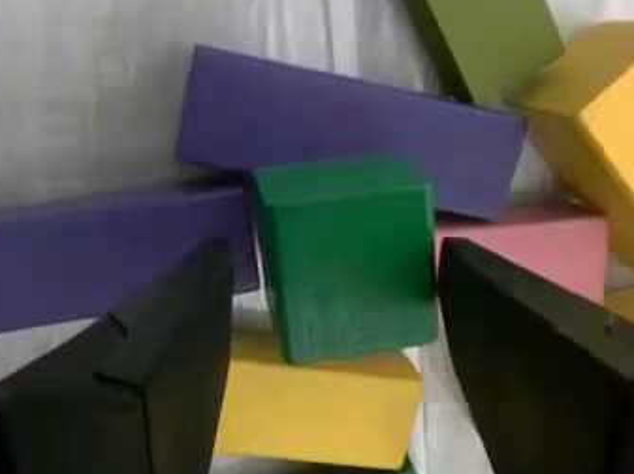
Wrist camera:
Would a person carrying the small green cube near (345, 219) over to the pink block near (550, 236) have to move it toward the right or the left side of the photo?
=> Right
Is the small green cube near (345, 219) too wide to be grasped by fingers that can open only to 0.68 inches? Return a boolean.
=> True
